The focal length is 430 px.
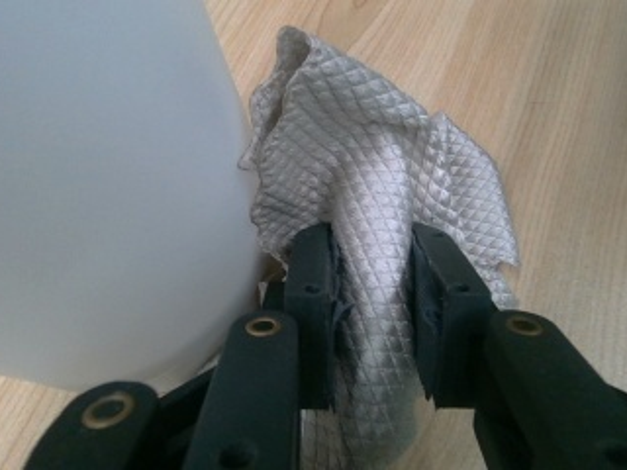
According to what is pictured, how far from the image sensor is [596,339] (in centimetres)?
11.6

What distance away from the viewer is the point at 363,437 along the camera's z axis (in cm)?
8.4

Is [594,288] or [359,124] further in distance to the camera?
[594,288]

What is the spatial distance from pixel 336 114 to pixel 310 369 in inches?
2.15

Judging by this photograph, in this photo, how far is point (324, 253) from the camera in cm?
8.6

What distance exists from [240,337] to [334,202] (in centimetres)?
4.0

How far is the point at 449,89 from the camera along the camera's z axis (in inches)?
6.24

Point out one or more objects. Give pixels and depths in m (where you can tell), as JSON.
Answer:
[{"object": "cylinder", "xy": [57, 177]}, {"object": "grey quilted cloth", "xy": [371, 177], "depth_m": 0.092}]

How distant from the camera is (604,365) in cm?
11.3

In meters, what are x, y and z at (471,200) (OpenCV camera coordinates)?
(0.039, -0.009, 0.105)

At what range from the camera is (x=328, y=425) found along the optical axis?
86 millimetres

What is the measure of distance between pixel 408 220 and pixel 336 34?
0.117 metres

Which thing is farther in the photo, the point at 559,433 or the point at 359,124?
the point at 359,124

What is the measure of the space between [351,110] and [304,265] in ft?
0.121

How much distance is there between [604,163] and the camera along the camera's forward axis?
5.46 inches

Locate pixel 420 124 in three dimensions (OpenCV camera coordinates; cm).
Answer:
(2.4, -2.5, 9.5)

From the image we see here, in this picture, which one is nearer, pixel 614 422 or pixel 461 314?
pixel 614 422

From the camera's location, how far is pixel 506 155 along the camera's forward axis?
0.472 ft
